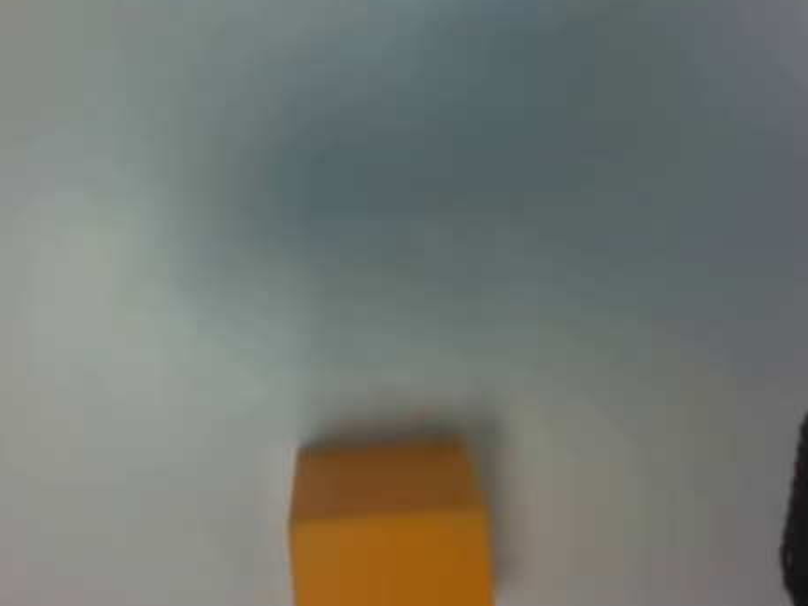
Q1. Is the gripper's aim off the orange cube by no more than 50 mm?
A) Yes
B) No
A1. B)

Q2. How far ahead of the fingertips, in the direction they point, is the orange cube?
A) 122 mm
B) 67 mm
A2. B)

